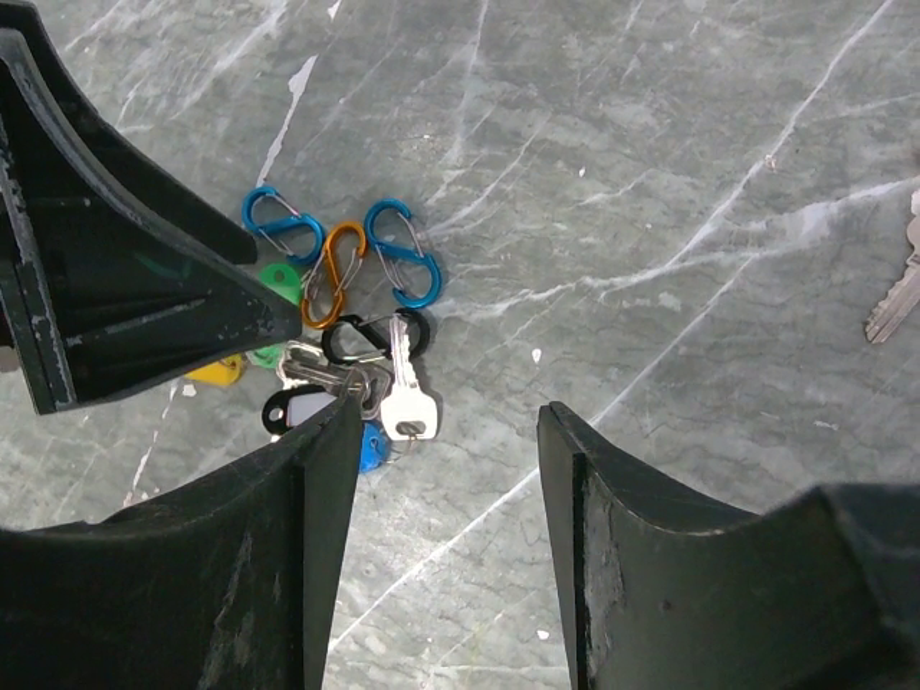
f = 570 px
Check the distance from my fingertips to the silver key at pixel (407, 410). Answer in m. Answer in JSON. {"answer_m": 0.093}
